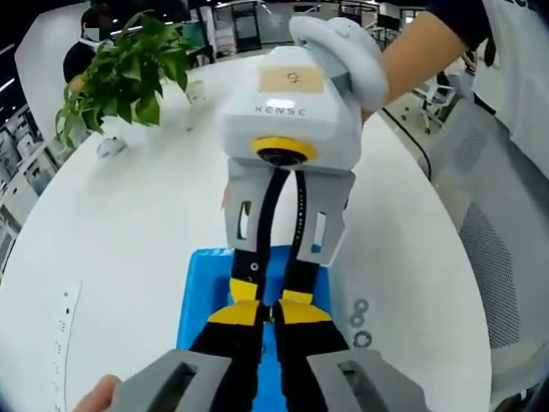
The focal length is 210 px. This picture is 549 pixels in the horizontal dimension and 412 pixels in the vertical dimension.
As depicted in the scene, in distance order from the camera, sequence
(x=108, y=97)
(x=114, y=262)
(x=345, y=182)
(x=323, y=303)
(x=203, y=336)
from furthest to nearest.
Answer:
(x=108, y=97), (x=114, y=262), (x=323, y=303), (x=345, y=182), (x=203, y=336)

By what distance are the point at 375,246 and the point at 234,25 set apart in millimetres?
6802

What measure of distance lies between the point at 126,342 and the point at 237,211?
219 millimetres

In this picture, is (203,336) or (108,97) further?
(108,97)

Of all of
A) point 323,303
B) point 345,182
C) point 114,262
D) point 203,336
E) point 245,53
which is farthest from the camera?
point 245,53

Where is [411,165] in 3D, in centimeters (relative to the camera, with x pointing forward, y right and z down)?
(32.3, 24.9, -7.2)

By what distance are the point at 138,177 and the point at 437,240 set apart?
1.770 ft

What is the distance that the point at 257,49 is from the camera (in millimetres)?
5007

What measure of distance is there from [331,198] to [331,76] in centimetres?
7.7

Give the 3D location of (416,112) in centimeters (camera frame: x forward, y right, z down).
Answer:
(211.5, 186.1, -120.9)

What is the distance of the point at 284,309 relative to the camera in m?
0.100

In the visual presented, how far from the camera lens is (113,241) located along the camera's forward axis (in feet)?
0.888

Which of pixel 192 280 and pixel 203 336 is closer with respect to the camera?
pixel 203 336

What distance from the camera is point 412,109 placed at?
2170 mm

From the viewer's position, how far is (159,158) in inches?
16.33

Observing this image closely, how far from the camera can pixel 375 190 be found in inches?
11.45

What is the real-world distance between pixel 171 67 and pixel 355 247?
0.491m

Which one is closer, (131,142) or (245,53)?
(131,142)

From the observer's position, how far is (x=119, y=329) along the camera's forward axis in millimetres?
176

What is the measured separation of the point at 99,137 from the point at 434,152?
110.3cm

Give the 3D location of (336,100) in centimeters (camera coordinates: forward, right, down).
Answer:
(7.1, 2.4, -4.0)

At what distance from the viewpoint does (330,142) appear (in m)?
0.079

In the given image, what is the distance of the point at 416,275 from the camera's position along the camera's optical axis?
19.7 cm
